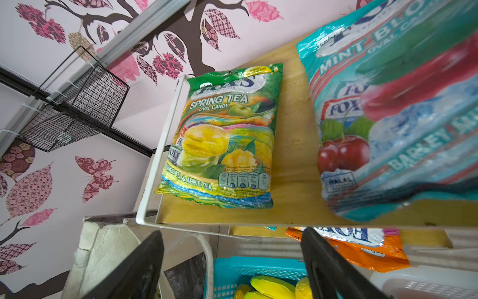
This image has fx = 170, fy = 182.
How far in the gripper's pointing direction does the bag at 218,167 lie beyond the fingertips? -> 2.3 in or so.
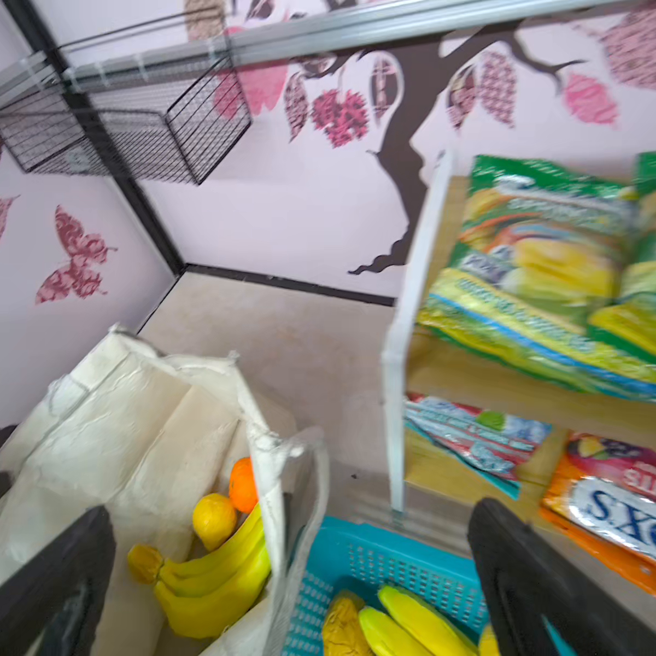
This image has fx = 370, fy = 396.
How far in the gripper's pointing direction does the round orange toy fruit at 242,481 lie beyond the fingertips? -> 11.1 in or so.
